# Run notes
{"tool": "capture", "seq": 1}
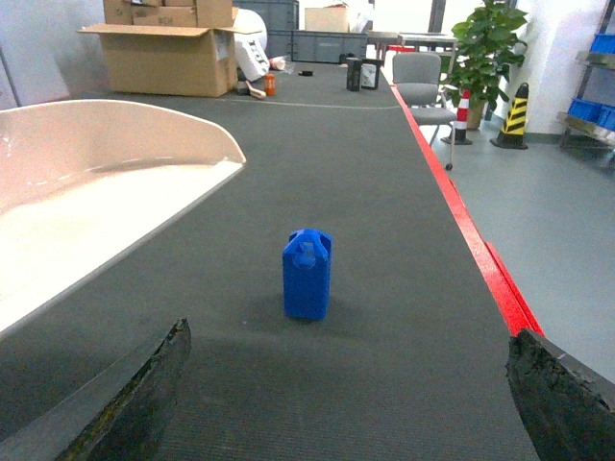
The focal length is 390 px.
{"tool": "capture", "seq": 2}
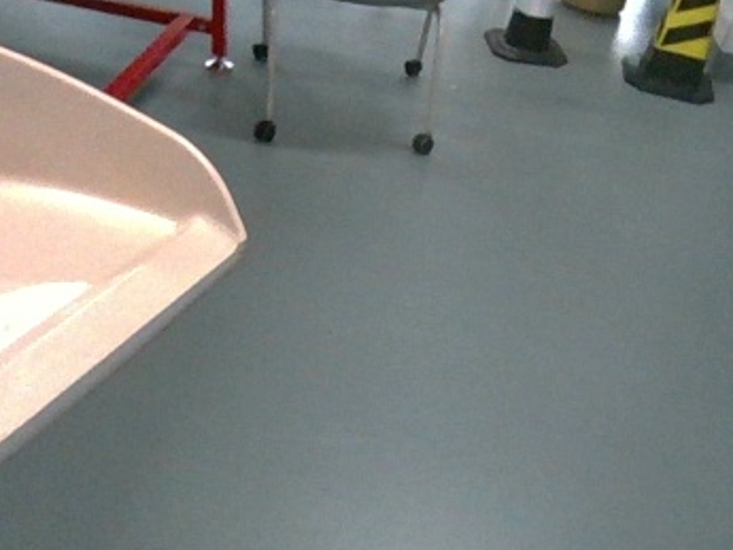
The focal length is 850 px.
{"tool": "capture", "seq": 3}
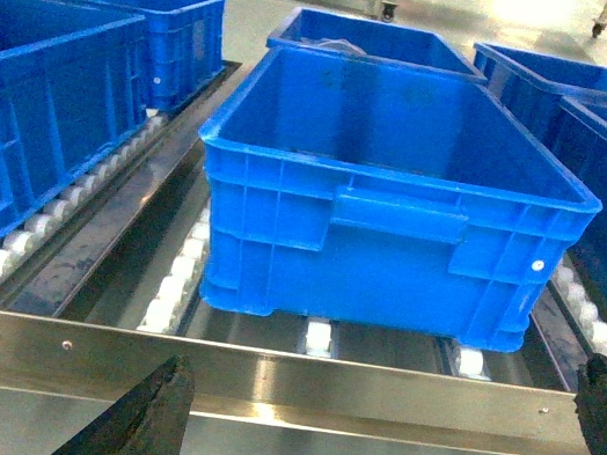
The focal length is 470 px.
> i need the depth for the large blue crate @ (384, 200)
Roughly 13.7 inches
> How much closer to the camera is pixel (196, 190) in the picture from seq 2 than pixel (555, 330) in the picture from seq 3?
5.4 inches
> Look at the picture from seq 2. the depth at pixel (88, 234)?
Roughly 12.1 inches
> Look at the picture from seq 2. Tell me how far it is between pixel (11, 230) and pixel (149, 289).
Roughly 2.5 inches
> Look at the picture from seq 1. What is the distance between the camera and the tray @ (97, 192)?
Roughly 13.3 inches
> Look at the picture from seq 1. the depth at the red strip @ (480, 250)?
Roughly 22.1 inches
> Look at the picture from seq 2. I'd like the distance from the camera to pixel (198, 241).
Roughly 11.7 inches
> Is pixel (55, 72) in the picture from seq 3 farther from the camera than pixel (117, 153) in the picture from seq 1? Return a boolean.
True
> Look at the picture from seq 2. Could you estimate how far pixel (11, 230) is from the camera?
Roughly 12.0 inches
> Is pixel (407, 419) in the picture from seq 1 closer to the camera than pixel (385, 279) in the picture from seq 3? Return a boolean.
True
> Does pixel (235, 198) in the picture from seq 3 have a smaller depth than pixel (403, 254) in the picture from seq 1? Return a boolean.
True
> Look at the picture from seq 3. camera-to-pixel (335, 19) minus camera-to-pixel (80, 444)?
Roughly 39.6 inches
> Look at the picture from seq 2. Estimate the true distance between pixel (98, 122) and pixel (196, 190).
Roughly 1.6 inches
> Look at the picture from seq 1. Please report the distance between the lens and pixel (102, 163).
Roughly 14.4 inches
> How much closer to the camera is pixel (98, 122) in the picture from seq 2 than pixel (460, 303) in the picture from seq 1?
5.5 inches
